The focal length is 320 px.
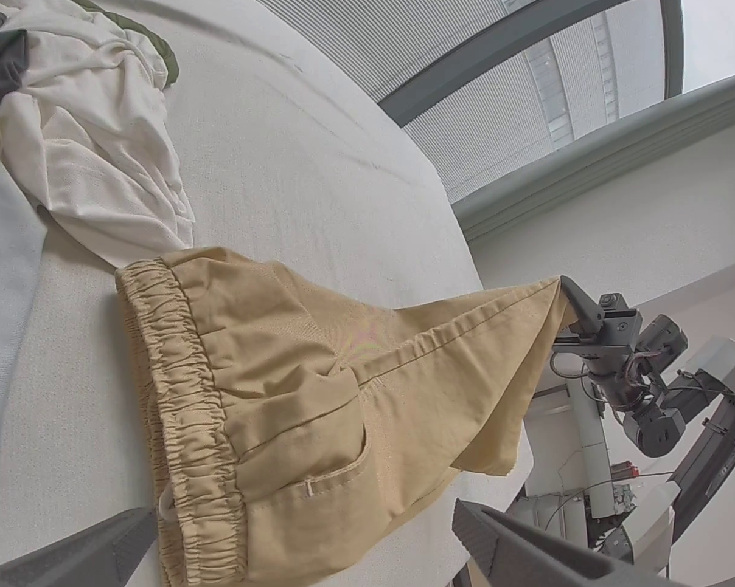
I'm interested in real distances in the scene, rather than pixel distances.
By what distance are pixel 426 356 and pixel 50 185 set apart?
0.958 ft

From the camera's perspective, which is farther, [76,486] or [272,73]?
[272,73]

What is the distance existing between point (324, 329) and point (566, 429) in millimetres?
2770

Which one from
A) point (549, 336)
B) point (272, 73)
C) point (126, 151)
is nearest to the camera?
point (126, 151)

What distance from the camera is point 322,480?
12.6 cm

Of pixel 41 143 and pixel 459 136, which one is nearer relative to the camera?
pixel 41 143

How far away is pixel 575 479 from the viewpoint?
207.2 cm

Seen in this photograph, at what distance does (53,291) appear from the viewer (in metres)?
0.12

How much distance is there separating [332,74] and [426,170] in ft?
1.93

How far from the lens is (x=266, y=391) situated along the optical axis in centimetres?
15.2

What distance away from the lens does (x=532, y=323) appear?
289 mm

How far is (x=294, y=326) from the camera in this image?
0.19 metres

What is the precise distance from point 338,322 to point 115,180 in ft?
0.64

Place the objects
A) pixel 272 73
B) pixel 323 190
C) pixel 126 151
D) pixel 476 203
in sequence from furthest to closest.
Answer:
1. pixel 476 203
2. pixel 272 73
3. pixel 323 190
4. pixel 126 151

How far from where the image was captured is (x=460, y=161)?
174.1cm

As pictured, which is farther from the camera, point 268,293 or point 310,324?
point 310,324

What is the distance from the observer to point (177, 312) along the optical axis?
5.77 inches

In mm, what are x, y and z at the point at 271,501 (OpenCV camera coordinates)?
(-40, 92, 116)

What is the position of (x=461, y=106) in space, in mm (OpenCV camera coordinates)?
(465, -887, 1428)

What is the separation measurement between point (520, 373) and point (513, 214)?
77.61 inches

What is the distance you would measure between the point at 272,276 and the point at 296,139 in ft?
1.11

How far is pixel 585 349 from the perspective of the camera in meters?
0.34

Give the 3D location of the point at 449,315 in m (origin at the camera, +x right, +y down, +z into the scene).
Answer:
(0.080, 0.020, 0.311)
